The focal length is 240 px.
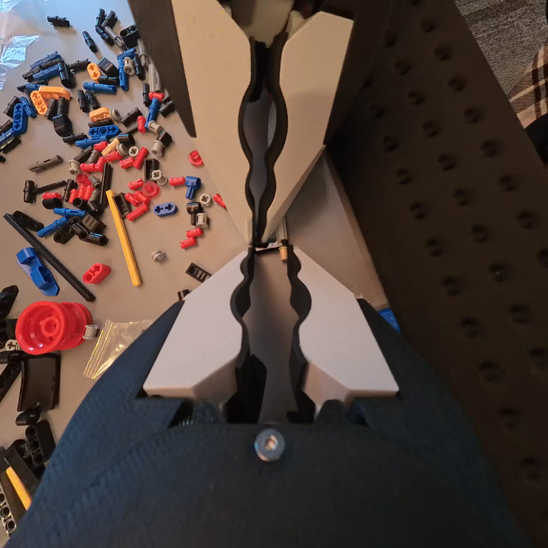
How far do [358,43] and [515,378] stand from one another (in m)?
0.16

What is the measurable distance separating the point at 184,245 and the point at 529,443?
0.20 m

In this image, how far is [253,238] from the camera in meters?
0.14

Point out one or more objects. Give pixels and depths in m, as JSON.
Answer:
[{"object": "bench", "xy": [77, 6], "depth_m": 0.199}]

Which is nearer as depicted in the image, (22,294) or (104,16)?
(22,294)

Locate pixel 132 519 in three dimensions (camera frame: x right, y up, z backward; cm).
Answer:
(-2.3, -4.1, -4.0)

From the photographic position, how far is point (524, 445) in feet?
0.36

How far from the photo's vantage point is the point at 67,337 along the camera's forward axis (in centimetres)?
14.1

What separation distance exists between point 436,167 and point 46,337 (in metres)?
0.25

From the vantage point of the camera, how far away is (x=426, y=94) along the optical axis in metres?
0.14

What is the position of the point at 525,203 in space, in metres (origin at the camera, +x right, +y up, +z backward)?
(0.130, 0.036, -0.127)

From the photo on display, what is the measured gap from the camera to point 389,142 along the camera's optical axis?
5.50 inches

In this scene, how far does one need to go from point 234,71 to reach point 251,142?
7.9cm

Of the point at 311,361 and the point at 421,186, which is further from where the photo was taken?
the point at 421,186

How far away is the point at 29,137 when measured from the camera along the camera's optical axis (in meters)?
0.18

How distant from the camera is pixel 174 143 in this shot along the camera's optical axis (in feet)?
0.57

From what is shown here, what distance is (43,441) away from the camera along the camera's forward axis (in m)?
0.14
